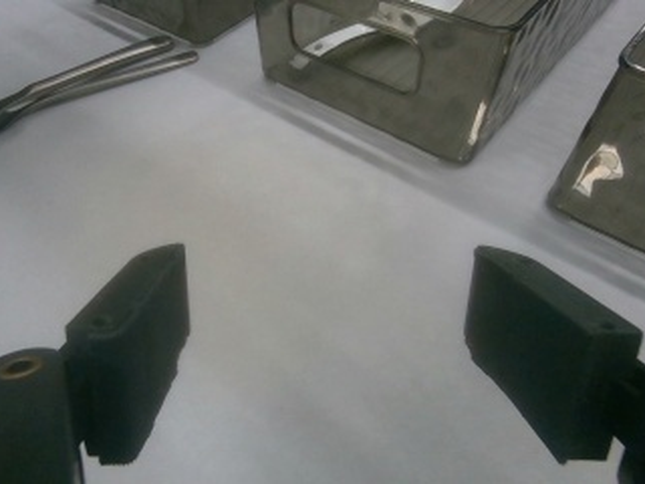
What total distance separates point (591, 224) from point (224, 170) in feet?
0.60

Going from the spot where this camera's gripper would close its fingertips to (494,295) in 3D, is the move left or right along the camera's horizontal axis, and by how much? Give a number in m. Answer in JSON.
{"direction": "right", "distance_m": 0.035}

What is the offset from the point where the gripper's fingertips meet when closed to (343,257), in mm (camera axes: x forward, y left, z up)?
(94, -10, 0)

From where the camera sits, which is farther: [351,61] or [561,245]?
[351,61]

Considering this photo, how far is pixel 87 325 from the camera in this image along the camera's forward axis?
64 mm

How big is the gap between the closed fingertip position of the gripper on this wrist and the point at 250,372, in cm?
8.1

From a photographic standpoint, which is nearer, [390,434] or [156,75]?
[390,434]

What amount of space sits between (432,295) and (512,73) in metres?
0.11

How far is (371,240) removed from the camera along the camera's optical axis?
0.696 feet

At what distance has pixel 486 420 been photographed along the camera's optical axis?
16.4cm

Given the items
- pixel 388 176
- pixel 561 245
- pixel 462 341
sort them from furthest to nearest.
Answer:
1. pixel 388 176
2. pixel 561 245
3. pixel 462 341

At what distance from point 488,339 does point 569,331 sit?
0.02m

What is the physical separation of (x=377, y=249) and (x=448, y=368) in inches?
2.43

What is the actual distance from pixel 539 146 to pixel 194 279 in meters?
0.20

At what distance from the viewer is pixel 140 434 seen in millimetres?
69

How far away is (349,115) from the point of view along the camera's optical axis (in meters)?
0.26

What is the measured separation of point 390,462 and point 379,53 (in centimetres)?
25.3

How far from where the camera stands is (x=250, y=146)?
253 millimetres

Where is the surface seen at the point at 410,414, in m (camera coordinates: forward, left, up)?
(0.165, -0.032, -0.064)

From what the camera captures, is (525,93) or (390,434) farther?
(525,93)

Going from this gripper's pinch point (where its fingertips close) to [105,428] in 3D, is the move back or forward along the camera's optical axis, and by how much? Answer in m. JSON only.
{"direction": "back", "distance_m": 0.048}

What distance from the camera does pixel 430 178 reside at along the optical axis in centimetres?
23.6

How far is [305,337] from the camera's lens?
182mm

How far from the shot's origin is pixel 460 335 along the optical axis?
183 mm

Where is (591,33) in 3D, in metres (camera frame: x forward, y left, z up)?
(0.315, -0.184, 0.144)

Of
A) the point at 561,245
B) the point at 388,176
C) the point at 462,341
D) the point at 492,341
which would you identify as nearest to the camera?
the point at 492,341

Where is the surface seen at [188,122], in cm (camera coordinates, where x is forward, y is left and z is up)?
(26.8, 8.4, 7.5)
